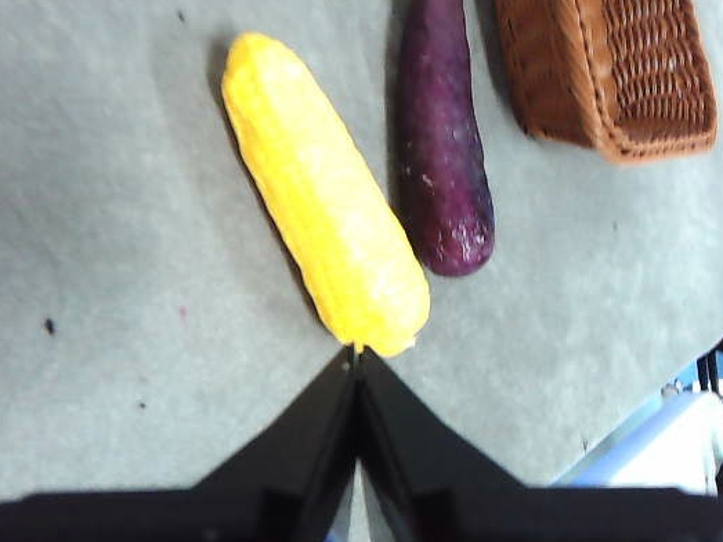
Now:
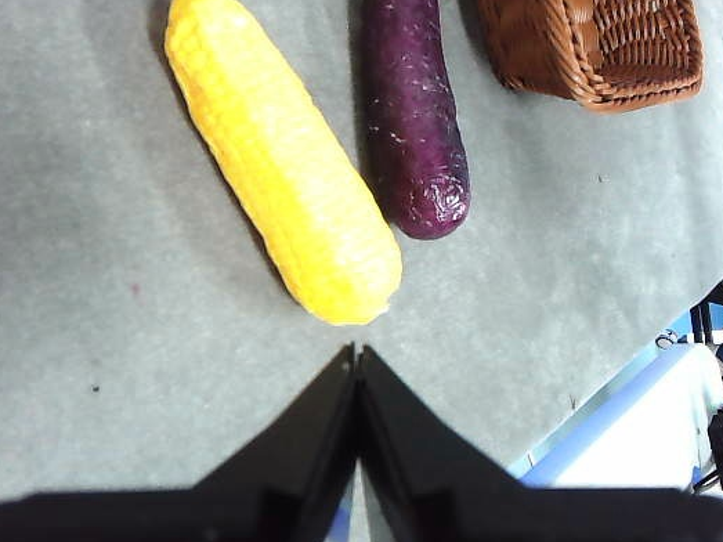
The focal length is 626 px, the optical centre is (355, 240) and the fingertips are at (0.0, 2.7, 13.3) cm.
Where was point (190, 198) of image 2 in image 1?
[235, 229]
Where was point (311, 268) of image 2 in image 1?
[346, 301]
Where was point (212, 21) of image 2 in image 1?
[268, 69]
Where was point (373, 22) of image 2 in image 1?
[409, 72]
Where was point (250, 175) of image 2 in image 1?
[294, 211]
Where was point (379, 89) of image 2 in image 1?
[412, 134]
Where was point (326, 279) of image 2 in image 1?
[360, 312]
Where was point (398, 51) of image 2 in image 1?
[432, 100]
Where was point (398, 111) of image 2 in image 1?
[430, 155]
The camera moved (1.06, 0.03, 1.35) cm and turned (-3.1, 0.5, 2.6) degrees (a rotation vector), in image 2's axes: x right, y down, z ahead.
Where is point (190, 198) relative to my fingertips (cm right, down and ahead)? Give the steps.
Same point in image 1: (235, 229)
Lens distortion: small
With the camera's turn undone = (235, 229) rotated by (3.1, -0.5, -2.6) degrees = (228, 201)
Disparity in x = 228 - 190 = 38 px
Pixels from centre = 228 - 355 = -127 px
Depth = (focal length · move right - pixels from centre · move ahead) / disparity = (626 · 1.06 - (-127) · 1.35) / 38 = (663.56 - (-171.45)) / 38 = 835.01 / 38 = 22.0 cm
Right of the camera = (x - centre x) · depth / focal length = (190 - 355) · 22.0 / 626 = -5.8 cm
Down from the camera = (y - centre y) · depth / focal length = (198 - 240) · 22.0 / 626 = -1.5 cm
From the fingertips = (right, down, depth) - fingertips = (-5.8, -1.5, 22.0) - (0.0, 2.7, 13.3) = (-5.8, -4.2, 8.7) cm
Between the fingers? no
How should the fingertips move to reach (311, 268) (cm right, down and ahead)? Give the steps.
Same point in image 1: (346, 301)
Lens distortion: small
With the camera's turn undone = (346, 301) rotated by (3.1, -0.5, -2.6) degrees = (343, 267)
Disparity in x = 343 - 311 = 32 px
Pixels from centre = 343 - 355 = -12 px
Depth = (focal length · move right - pixels from centre · move ahead) / disparity = (626 · 1.06 - (-12) · 1.35) / 32 = (663.56 - (-16.2)) / 32 = 679.76 / 32 = 21.2 cm
Right of the camera = (x - centre x) · depth / focal length = (311 - 355) · 21.2 / 626 = -1.5 cm
Down from the camera = (y - centre y) · depth / focal length = (268 - 240) · 21.2 / 626 = 0.9 cm
From the fingertips = (right, down, depth) - fingertips = (-1.5, 0.9, 21.2) - (0.0, 2.7, 13.3) = (-1.5, -1.8, 7.9) cm
Between the fingers? no
